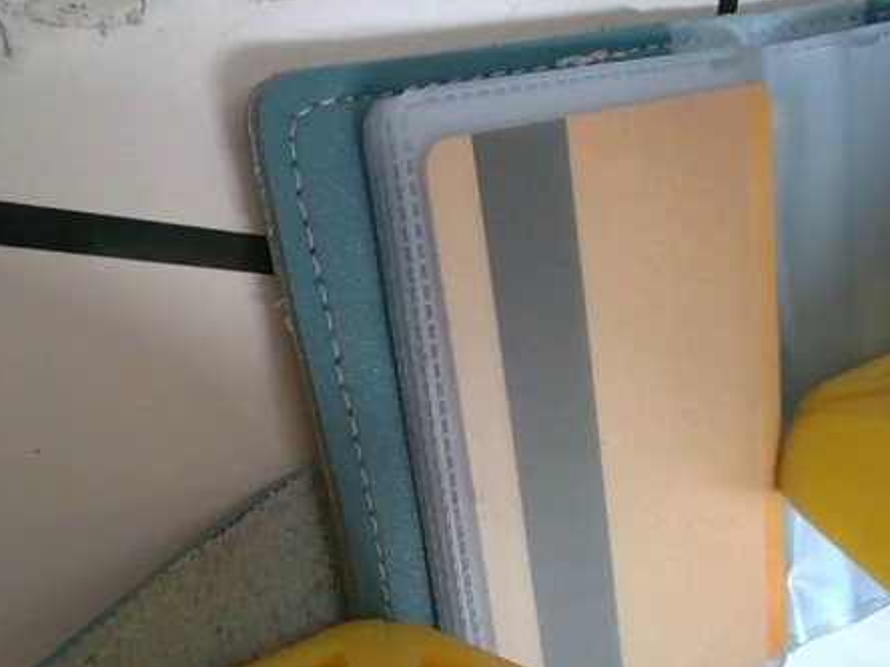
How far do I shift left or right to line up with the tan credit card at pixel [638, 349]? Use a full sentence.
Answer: Centering the tool tip on the tan credit card at pixel [638, 349] calls for a sideways translation of 0.031 m to the right.
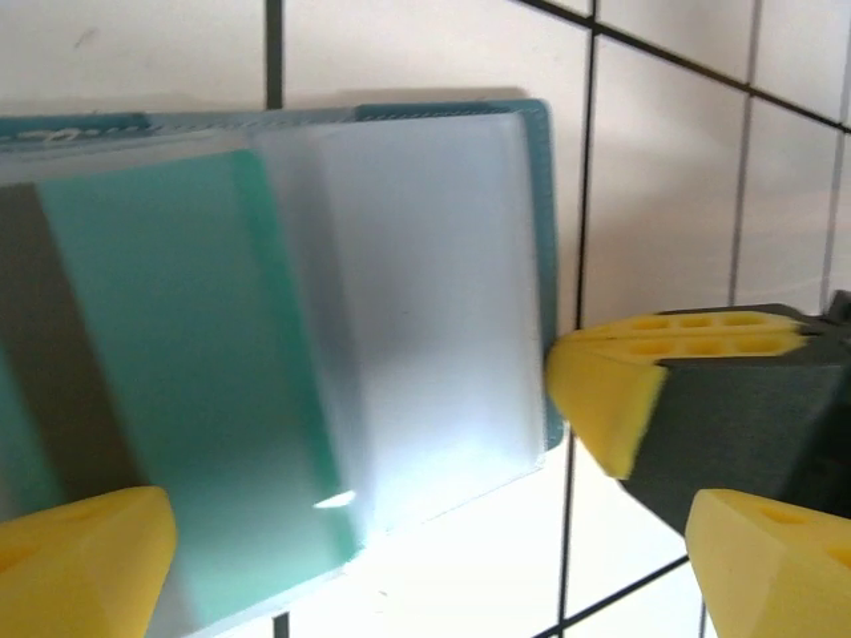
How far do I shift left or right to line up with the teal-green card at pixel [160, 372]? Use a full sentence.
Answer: Centering the tool tip on the teal-green card at pixel [160, 372] calls for a sideways translation of 0.049 m to the left.
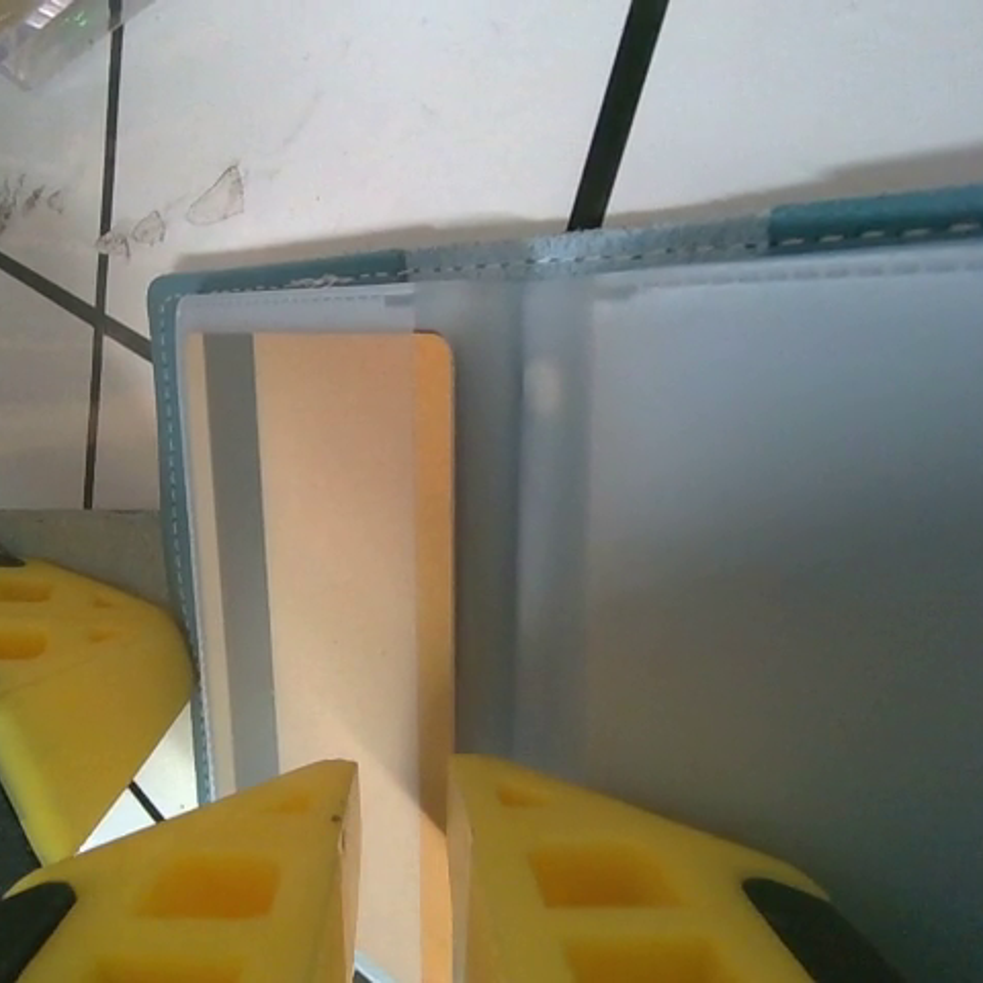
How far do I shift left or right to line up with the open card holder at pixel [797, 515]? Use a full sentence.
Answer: Centering the tool tip on the open card holder at pixel [797, 515] calls for a sideways translation of 0.032 m to the right.
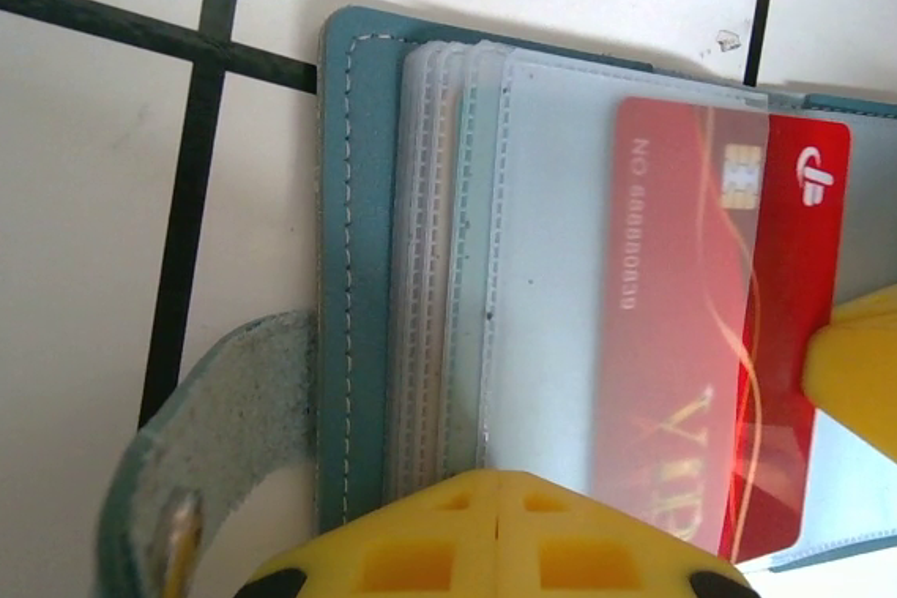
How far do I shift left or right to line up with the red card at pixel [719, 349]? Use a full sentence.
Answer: Centering the tool tip on the red card at pixel [719, 349] calls for a sideways translation of 0.040 m to the right.
